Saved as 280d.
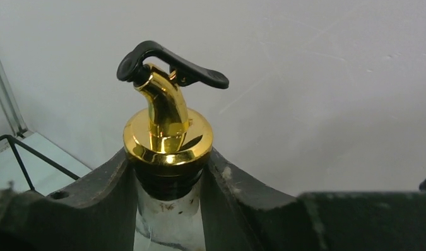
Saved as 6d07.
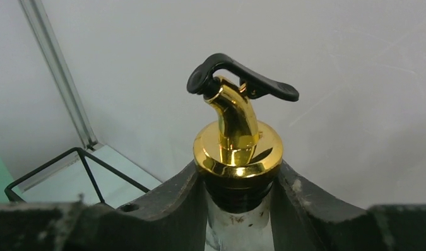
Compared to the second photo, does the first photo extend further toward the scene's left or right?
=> Right.
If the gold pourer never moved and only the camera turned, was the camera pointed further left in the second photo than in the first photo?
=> Yes.
